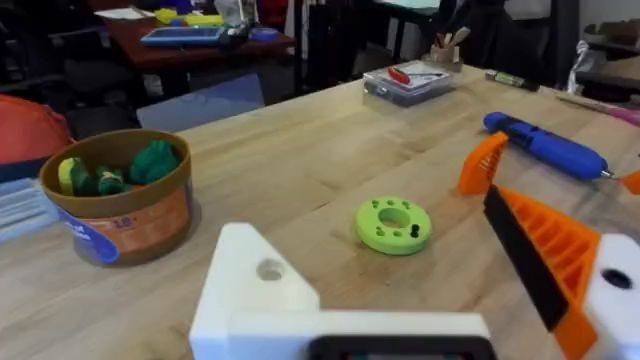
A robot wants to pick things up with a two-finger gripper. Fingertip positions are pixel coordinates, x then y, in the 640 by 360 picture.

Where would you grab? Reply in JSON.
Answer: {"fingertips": [[389, 222], [393, 266]]}

